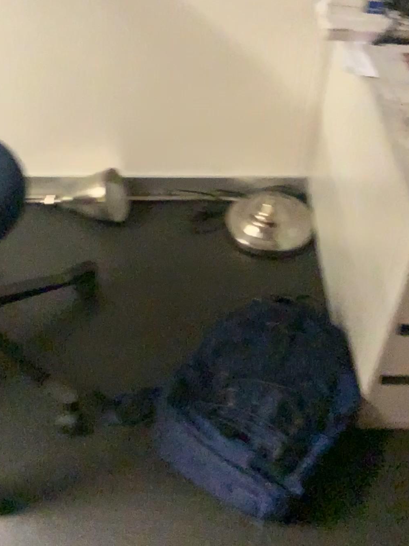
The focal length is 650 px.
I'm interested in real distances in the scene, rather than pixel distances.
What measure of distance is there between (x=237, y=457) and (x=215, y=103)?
96cm

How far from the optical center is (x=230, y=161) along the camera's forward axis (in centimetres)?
190

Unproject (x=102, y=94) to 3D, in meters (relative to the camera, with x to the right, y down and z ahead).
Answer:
(-0.27, -0.48, 1.73)

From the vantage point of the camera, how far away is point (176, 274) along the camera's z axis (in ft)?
5.80

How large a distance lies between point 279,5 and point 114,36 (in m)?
0.41

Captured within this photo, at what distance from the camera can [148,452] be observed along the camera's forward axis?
4.64ft

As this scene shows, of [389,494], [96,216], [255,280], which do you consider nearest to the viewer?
[389,494]

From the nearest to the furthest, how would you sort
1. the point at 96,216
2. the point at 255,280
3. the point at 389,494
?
the point at 389,494 < the point at 255,280 < the point at 96,216

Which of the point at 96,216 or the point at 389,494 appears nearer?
the point at 389,494

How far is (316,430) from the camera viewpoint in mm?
1308

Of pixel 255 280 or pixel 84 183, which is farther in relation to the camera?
pixel 84 183

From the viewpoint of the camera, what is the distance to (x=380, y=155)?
1209 millimetres

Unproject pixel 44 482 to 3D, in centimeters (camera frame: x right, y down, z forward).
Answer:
(-33, 43, 136)

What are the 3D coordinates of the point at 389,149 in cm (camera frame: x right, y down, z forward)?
(33, -22, 116)

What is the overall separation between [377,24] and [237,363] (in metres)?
0.82

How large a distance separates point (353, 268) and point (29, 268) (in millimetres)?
854

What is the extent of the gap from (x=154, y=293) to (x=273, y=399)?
0.52 meters

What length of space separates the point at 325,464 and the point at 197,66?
1.02 meters

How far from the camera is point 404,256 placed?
110 centimetres

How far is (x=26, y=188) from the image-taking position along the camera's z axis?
76.4 inches

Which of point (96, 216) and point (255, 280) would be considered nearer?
point (255, 280)

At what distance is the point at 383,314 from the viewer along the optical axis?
120 cm

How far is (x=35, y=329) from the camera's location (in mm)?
1626
